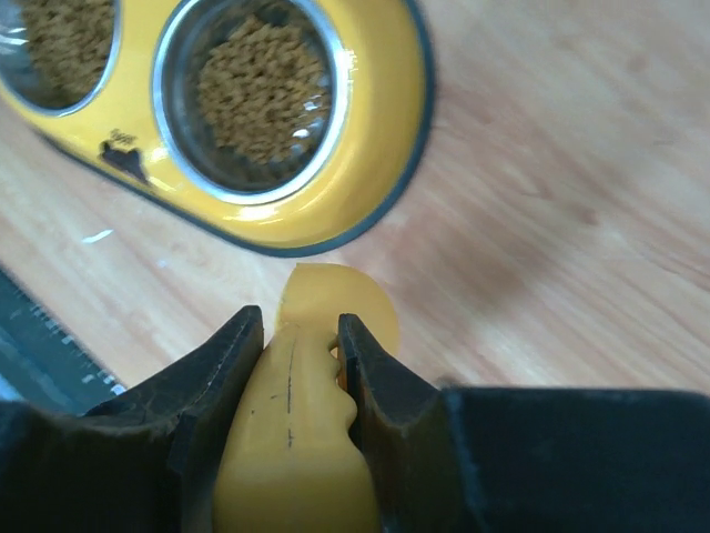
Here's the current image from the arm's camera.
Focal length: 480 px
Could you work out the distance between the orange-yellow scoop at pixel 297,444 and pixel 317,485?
0.8cm
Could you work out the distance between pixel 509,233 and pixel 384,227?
7.9cm
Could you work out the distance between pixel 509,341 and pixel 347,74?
19.4cm
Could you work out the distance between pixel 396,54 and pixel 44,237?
35.8cm
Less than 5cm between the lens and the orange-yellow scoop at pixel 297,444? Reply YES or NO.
NO
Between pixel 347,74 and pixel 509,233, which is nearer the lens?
Pixel 347,74
